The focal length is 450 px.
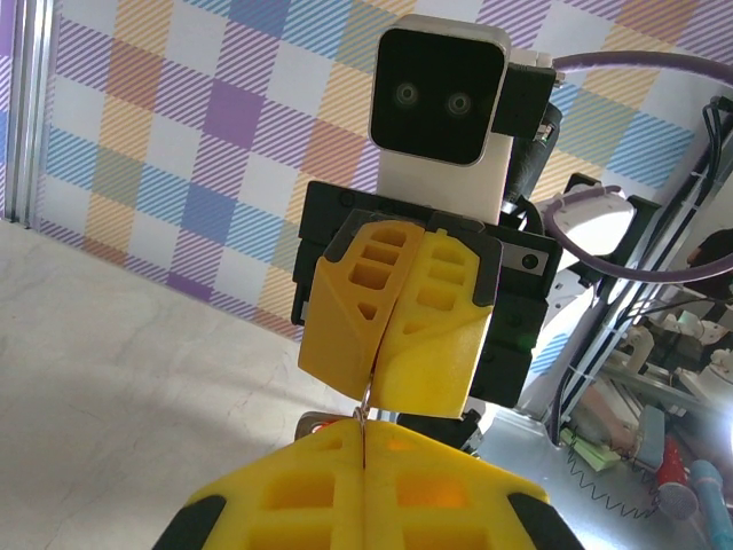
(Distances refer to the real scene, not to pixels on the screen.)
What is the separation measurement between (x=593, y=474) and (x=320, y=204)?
0.73 meters

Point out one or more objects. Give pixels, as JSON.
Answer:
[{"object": "keyring", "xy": [363, 407]}]

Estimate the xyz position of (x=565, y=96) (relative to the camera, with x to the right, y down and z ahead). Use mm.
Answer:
(296, -259, 644)

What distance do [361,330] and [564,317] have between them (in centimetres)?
43.1

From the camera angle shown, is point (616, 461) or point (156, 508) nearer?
point (156, 508)

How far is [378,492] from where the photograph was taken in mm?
65

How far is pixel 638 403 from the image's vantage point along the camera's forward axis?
103.2cm

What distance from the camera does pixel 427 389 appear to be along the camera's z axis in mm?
110

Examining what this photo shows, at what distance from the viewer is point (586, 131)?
0.66 metres

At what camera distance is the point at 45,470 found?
40.6 centimetres

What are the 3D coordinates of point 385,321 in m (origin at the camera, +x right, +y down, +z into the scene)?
(0.006, 0.011, 0.108)

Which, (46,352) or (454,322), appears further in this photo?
(46,352)

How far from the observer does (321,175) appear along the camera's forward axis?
2.425 feet

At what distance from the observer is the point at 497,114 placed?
0.501 ft

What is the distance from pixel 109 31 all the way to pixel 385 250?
0.81 m

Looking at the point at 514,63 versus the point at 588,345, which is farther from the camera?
the point at 588,345

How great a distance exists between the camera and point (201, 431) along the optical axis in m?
0.51

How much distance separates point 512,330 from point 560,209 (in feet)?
0.87
